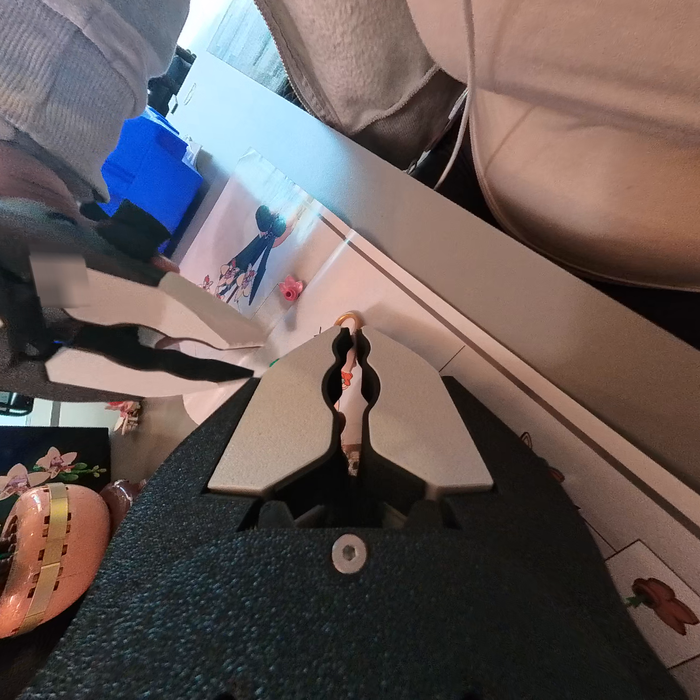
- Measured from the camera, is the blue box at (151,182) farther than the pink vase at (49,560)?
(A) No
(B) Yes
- (B)
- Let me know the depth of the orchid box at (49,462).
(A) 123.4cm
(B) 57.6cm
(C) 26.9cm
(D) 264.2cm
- (C)
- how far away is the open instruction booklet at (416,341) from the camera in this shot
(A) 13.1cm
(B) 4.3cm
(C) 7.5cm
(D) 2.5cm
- (A)
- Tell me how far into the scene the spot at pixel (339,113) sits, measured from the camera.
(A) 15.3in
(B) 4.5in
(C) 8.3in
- (C)
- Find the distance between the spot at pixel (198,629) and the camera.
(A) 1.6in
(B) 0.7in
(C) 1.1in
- (A)
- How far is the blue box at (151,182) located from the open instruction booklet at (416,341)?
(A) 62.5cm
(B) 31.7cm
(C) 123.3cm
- (B)
